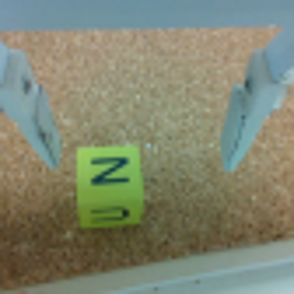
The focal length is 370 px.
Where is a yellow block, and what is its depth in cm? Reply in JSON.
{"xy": [110, 190], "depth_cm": 19.6}
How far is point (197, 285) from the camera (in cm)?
30.3
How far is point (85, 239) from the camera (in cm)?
21.3
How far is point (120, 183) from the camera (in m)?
0.197
